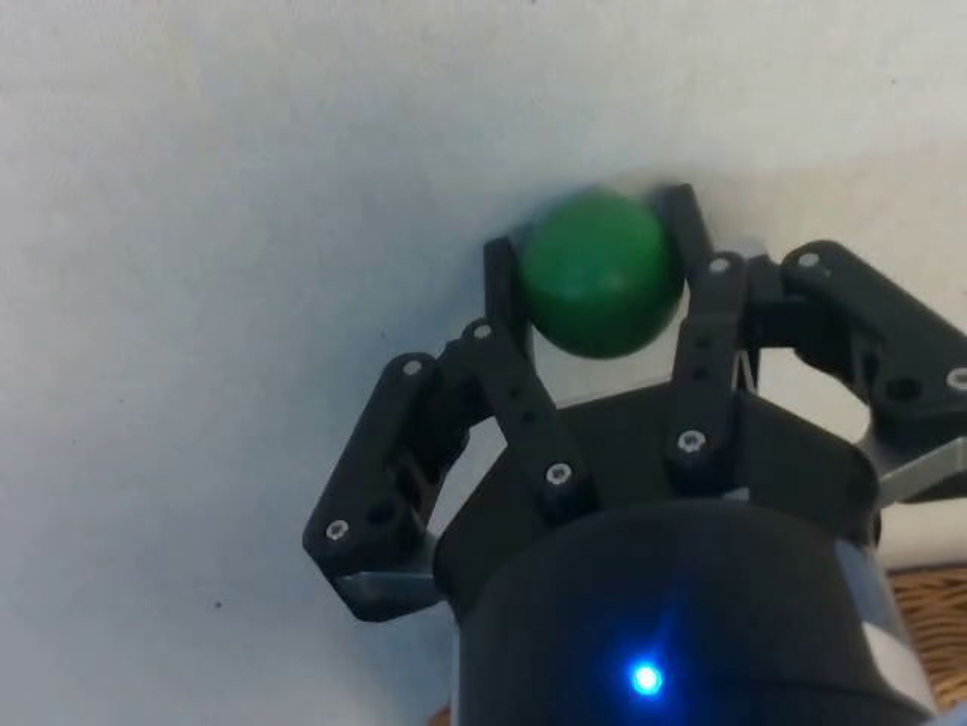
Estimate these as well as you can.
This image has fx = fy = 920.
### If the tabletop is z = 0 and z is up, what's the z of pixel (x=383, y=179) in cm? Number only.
0.0

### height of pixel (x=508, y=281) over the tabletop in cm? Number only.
2.7

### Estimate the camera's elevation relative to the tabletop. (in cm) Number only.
22.0

